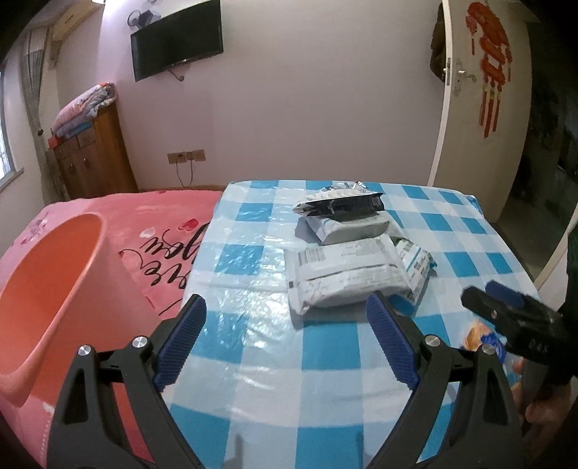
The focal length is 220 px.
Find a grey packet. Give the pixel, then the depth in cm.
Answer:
(344, 226), 28.3 cm

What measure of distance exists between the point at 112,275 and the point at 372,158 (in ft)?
4.990

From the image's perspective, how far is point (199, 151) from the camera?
1.478m

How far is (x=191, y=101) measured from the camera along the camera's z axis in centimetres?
122.6

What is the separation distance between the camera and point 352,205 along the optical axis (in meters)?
0.323

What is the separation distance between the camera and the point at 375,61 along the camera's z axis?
92.9 centimetres

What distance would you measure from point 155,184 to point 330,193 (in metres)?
1.868

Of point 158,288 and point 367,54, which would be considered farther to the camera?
point 367,54

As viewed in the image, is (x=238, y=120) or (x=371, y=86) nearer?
(x=371, y=86)

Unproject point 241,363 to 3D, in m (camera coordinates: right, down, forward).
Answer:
(-0.042, 0.120, 0.181)

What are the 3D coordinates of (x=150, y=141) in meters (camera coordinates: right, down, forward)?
(-1.092, -0.760, 1.435)

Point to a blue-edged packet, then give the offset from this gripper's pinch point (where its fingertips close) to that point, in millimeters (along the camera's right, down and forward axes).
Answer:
(414, 262), offset (159, -1, 108)

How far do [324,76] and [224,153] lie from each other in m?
0.865

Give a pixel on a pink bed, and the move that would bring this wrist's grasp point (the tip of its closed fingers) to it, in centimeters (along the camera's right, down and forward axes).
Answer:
(156,231), offset (-34.8, -4.5, 39.3)

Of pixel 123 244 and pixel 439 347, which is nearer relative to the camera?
pixel 439 347

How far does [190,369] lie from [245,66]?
1474 mm

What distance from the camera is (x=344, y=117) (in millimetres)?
1208

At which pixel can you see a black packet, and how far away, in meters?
(344, 204), 0.323 meters

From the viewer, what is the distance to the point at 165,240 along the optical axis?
1.637 feet

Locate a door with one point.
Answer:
[480, 107]

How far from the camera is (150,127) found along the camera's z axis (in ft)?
4.451

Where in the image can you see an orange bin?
(47, 295)

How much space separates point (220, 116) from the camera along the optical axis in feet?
4.241
